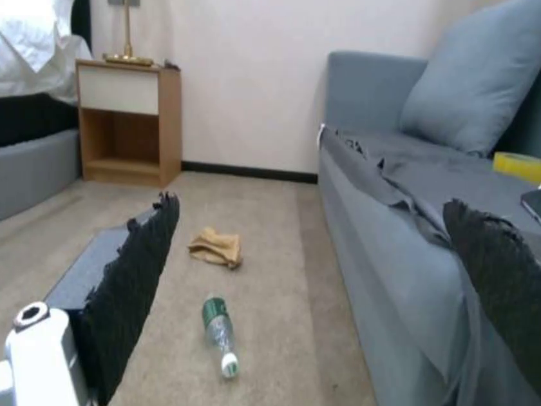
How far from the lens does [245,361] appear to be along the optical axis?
67.7 centimetres

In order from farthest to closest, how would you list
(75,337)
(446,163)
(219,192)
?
(219,192) > (446,163) > (75,337)

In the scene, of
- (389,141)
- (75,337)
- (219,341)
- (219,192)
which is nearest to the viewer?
(75,337)

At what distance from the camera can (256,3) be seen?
5.679ft

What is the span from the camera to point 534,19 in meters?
0.952

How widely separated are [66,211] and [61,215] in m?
0.041

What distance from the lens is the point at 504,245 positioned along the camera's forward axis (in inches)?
3.44

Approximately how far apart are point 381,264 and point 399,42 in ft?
4.872

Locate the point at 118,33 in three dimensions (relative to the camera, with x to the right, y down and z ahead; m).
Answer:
(-0.851, -0.710, 1.788)

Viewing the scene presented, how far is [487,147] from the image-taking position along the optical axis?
1001 mm

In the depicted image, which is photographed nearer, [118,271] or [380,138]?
[118,271]

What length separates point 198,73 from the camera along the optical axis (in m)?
1.819

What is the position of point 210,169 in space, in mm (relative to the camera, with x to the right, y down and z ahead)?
(-362, -152, 1916)

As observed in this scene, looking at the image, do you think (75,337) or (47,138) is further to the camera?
(47,138)

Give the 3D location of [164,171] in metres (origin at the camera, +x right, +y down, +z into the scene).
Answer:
(-0.540, -0.119, 1.628)

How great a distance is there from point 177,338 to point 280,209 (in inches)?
32.78

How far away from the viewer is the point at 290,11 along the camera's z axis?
172.8cm

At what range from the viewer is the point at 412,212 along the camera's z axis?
48.9cm

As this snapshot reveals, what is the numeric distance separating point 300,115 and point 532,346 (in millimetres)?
1801

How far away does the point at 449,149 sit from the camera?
40.89 inches

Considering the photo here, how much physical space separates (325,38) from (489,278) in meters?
1.808

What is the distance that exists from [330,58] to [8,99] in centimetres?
139.6
